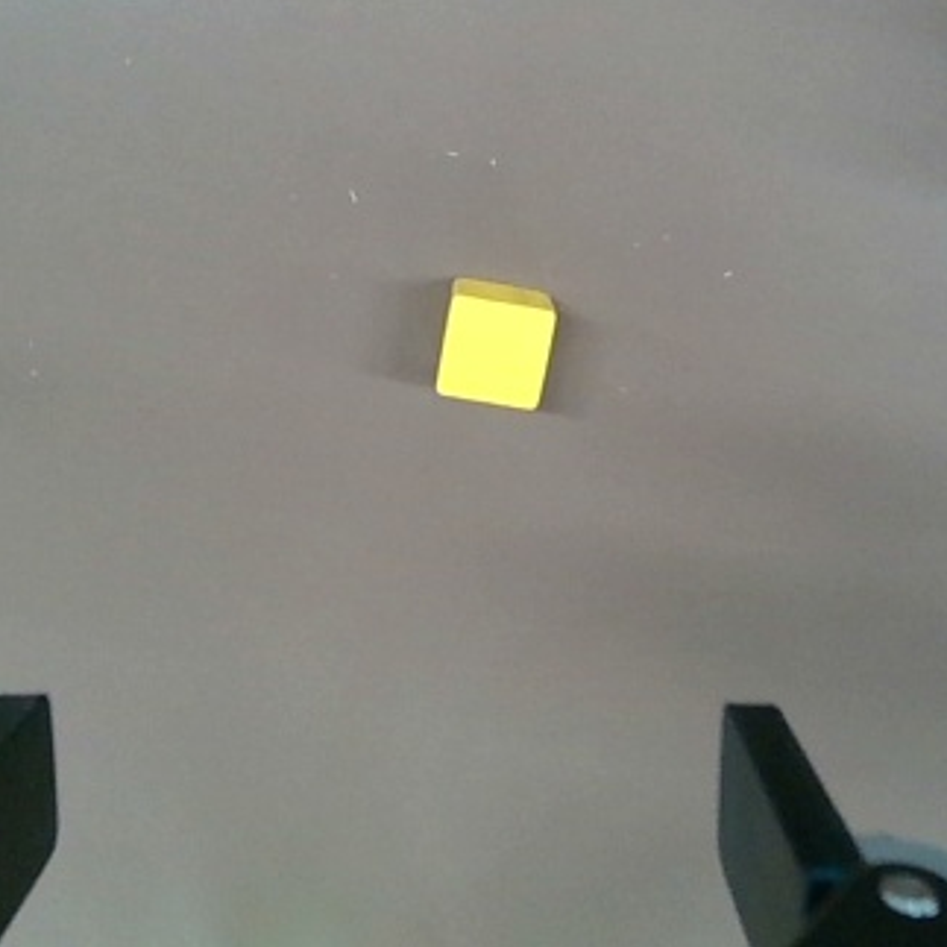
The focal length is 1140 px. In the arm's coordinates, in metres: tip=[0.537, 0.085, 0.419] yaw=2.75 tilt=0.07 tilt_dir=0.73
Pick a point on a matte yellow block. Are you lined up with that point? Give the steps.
Matte yellow block: at (496, 350)
Spot straight below the gripper: (467, 299)
Error right in the image ≈ 0.014 m
Error up in the image ≈ -0.024 m
Image right, in the arm's axes = (cos(yaw), sin(yaw)) = (cos(2.75), sin(2.75)) = (-0.924, 0.382)
Image up, in the arm's axes = (-sin(yaw), cos(yaw)) = (-0.382, -0.924)
Move = error right × image right + error up × image up = 0.014 × (-0.924, 0.382) + (-0.024) × (-0.382, -0.924) = (-0.004, 0.028) m
Target = tip + move = (0.537, 0.085) + (-0.004, 0.028) = (0.533, 0.113) m
Distance to move = √((-0.004)² + 0.028²) = 0.028 m
Lined up (within 0.02 m)? 0.028 ≥ 0.02, so no
